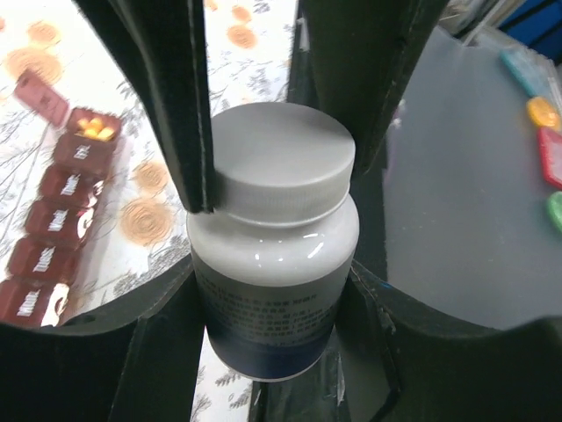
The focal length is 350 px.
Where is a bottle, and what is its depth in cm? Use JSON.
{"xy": [272, 252], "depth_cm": 8.1}
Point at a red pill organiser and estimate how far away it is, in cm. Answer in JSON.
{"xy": [82, 142], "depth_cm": 26.6}
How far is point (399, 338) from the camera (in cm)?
6.6
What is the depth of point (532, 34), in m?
1.975
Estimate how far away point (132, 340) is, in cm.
6.6
